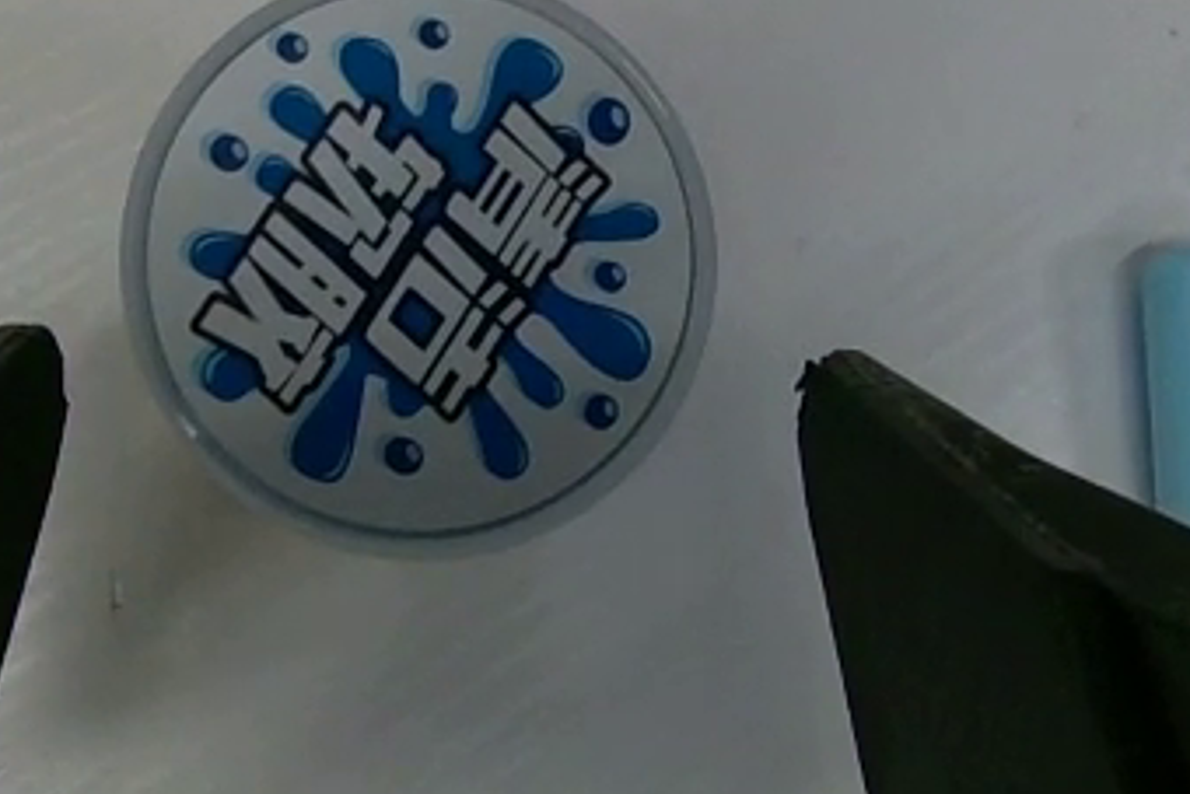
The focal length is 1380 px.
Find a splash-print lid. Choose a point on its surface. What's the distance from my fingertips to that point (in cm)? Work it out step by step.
Where the fingertips would meet: pixel (423, 372), depth ≈ 14.9 cm
Splash-print lid: pixel (421, 222), depth ≈ 14.6 cm
Ahead = object depth − fingertip depth = 14.6 − 14.9 = -0.3 cm
Right of the fingertips ≈ 0.0 cm
Down from the fingertips ≈ -1.6 cm
Straight-line distance = √(ahead² + right² + down²) = √((-0.3)² + 0.0² + (-1.6)²) = 1.6 cm
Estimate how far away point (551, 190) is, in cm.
14.8
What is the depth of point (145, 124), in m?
0.212
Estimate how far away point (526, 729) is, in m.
0.209
